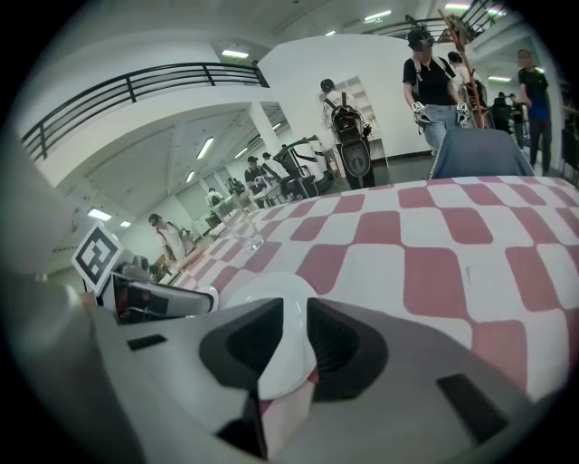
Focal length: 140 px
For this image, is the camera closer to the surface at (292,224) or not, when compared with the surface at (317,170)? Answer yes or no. Yes
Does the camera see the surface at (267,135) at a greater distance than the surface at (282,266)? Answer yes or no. Yes
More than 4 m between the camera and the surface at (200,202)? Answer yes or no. Yes
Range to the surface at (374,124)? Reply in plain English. Depth: 2.17 m.
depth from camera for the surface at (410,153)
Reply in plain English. It's 2.18 m away.
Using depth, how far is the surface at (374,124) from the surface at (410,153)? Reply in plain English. Best guess: 0.99 m.
